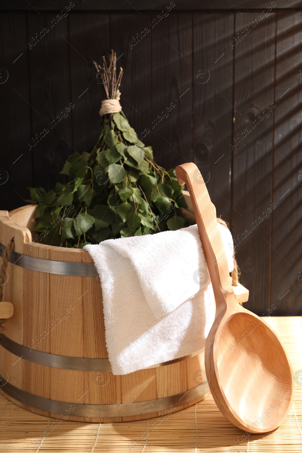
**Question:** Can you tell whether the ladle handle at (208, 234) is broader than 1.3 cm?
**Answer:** yes

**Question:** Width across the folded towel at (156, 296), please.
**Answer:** ~19.7 cm

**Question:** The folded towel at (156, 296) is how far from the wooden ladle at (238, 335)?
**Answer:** ~15.7 cm

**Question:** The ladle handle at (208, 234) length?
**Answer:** ~20.7 cm

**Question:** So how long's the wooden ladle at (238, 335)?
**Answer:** ~38.8 cm

